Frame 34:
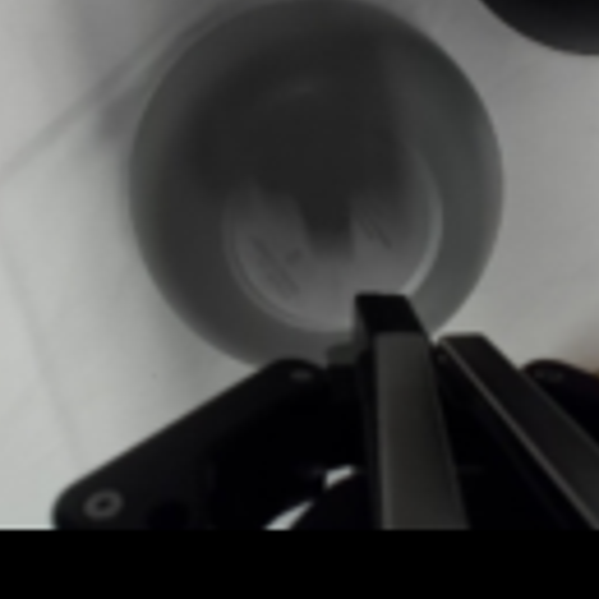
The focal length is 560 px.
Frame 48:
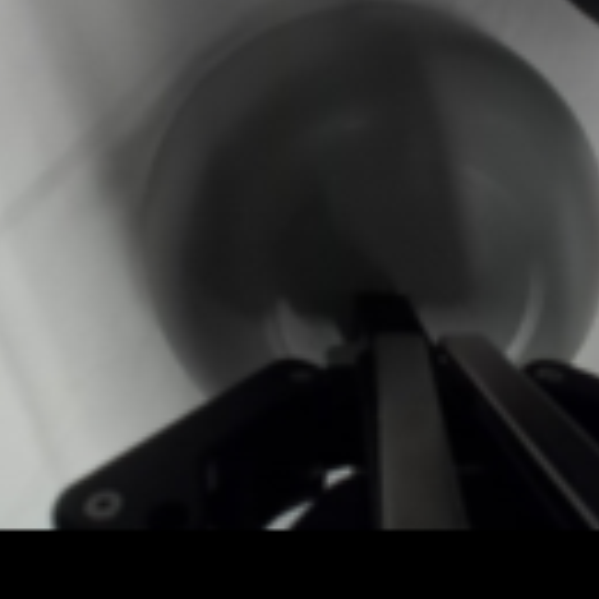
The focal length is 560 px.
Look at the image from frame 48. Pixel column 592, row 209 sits 0.184 meters from the camera.
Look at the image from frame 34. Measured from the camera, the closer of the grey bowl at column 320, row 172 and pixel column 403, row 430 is pixel column 403, row 430.
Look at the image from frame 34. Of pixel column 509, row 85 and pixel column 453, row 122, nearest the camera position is pixel column 453, row 122.
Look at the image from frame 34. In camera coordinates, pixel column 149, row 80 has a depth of 0.244 meters.
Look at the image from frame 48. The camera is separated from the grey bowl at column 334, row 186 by 0.156 meters.
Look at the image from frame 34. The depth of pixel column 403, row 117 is 0.210 meters.
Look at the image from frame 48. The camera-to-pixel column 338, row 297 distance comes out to 0.159 meters.
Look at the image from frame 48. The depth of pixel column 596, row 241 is 0.186 meters.
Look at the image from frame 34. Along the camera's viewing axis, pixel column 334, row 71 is 0.205 meters out.
